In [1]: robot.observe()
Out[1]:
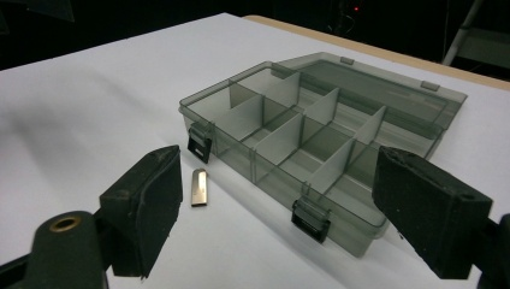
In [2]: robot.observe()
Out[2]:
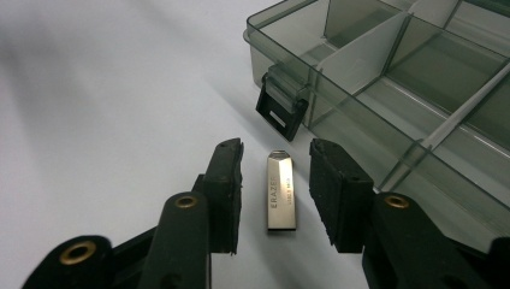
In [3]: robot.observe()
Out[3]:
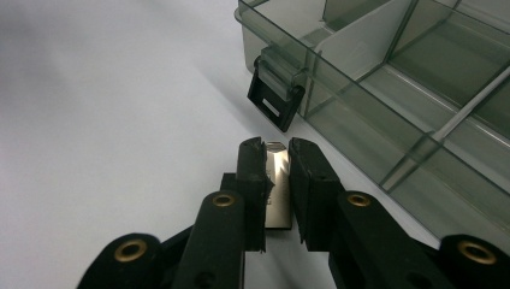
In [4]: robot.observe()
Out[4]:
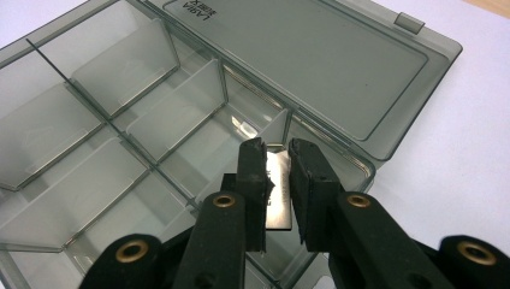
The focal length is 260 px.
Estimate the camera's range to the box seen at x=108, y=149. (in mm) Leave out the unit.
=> 119
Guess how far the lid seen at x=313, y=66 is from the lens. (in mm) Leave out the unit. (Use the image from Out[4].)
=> 188
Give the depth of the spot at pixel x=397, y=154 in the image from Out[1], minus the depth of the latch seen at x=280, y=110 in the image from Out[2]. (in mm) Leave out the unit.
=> -44
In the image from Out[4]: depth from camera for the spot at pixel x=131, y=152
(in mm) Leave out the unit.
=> 132
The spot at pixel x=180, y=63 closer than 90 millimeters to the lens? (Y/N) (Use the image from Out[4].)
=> N
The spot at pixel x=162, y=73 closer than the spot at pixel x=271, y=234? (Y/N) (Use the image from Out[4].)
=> N
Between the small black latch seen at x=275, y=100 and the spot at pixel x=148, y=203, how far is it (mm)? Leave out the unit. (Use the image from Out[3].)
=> 70
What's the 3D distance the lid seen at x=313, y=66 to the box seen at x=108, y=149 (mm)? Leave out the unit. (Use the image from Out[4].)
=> 141
